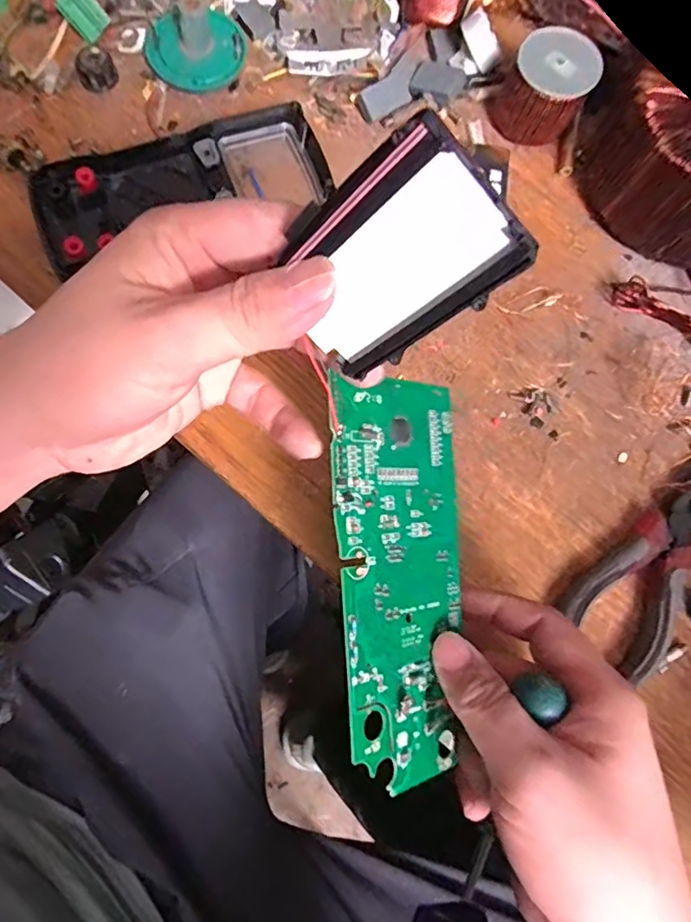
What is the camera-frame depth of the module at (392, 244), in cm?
15.9
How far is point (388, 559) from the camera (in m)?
0.23
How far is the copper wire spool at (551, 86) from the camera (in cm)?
35.7
